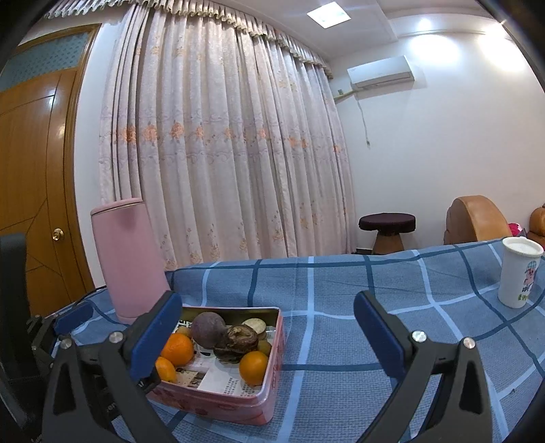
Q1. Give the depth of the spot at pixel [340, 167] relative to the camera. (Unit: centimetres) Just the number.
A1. 220.1

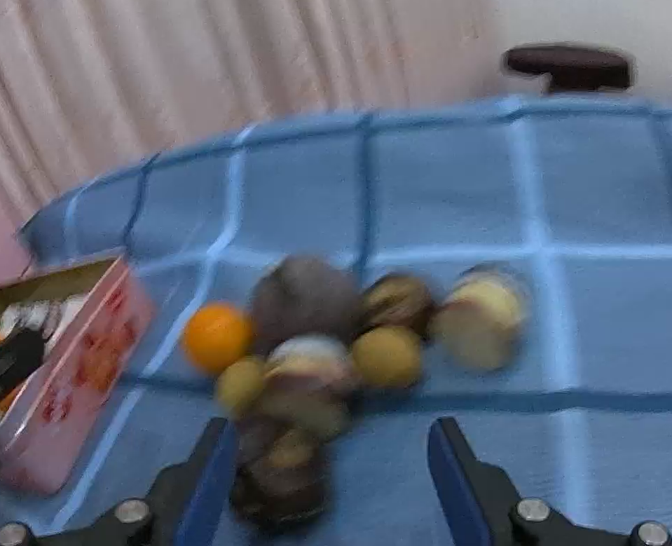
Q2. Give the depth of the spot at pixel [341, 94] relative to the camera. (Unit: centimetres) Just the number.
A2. 143.1

